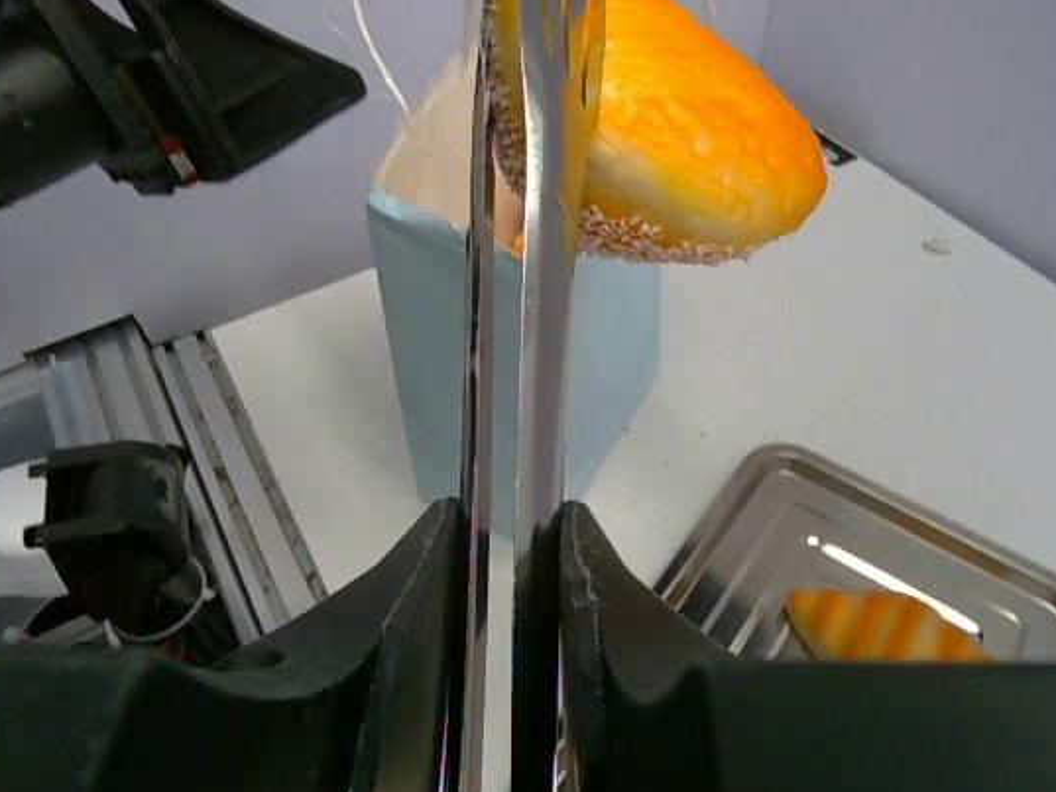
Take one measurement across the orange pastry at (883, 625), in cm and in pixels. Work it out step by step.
True size ≈ 9.5 cm
Edges: (793, 625), (956, 625)
Apparent size = 956 - 793 = 163 px
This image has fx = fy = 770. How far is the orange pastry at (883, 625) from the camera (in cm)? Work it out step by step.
Depth = focal length · true size / apparent size = 770 · 9.5 / 163 = 44.9 cm
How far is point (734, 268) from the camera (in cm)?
73.5
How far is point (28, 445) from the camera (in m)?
0.633
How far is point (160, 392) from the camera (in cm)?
67.0
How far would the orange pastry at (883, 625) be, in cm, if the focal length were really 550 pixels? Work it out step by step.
Depth = focal length · true size / apparent size = 550 · 9.5 / 163 = 32.1 cm
